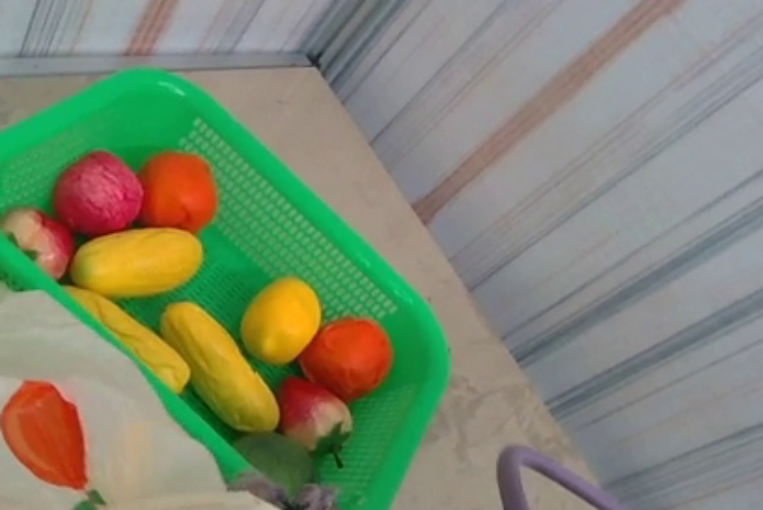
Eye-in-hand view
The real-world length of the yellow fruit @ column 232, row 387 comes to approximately 120 mm.
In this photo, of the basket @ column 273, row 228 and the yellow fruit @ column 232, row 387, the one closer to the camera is the yellow fruit.
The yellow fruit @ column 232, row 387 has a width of 46 mm.
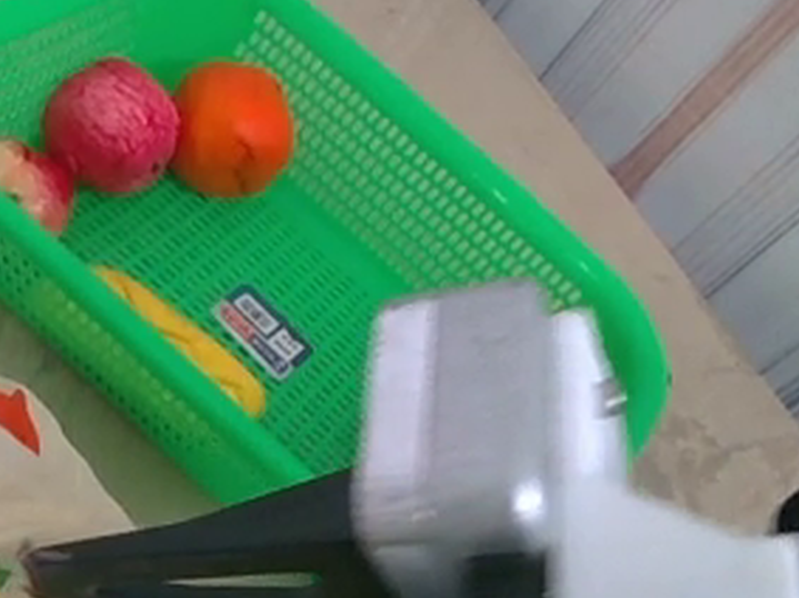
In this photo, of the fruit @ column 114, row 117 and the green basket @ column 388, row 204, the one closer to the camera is the fruit.
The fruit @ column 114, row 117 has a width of 67 mm.
